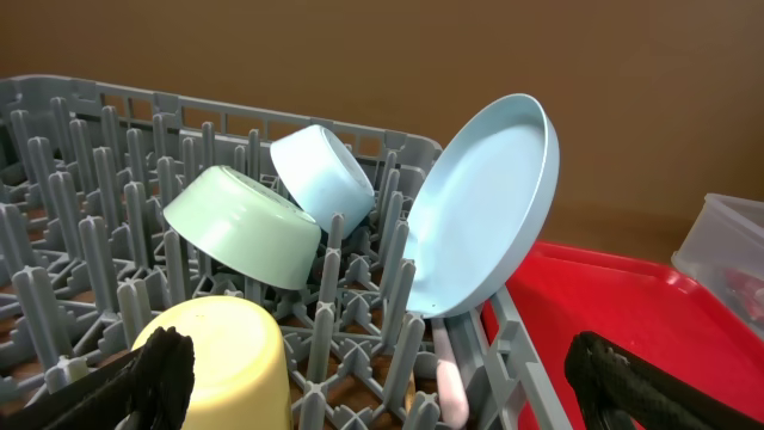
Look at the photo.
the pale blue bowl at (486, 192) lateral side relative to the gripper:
Right.
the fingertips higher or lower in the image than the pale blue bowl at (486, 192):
Lower.
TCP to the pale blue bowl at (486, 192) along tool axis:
0.223 m.
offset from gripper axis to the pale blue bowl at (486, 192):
Right: 0.085 m / down: 0.050 m.
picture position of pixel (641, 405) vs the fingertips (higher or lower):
Lower.
